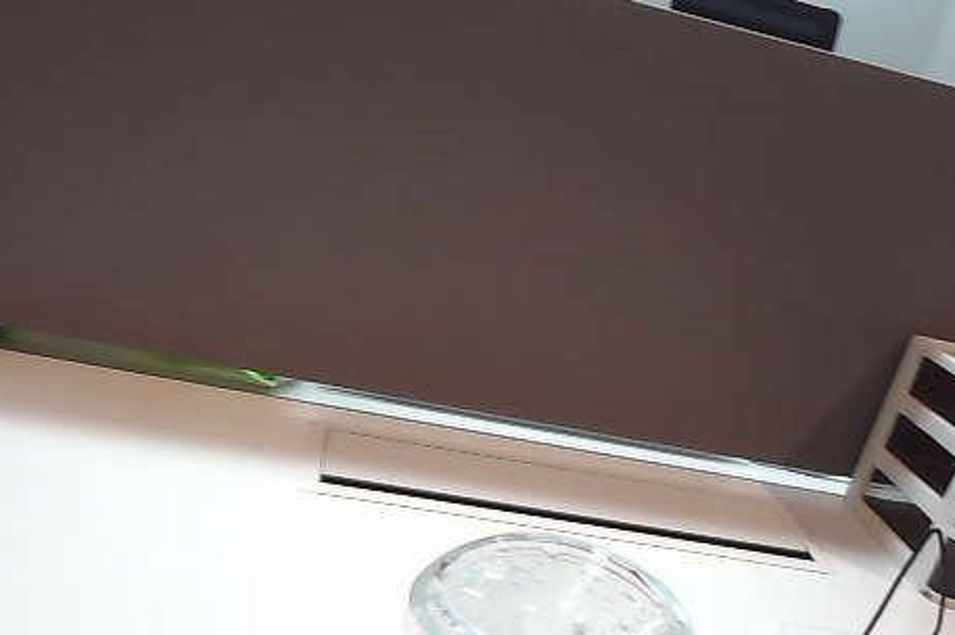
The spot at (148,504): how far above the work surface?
~0 mm
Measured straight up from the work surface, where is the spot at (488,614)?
~140 mm
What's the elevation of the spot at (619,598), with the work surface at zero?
~141 mm
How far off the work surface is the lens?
~298 mm
